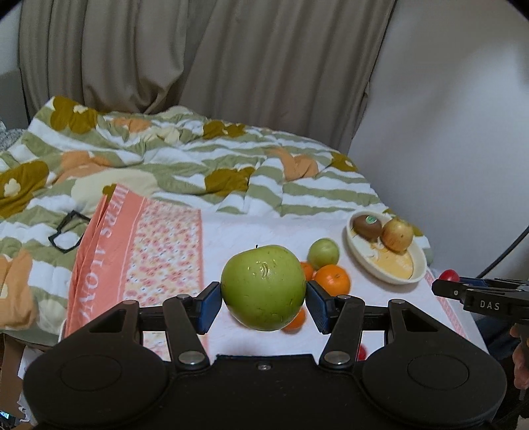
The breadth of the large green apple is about two inches.
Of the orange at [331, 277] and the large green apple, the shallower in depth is the large green apple.
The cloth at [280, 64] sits forty-six inches from the camera.
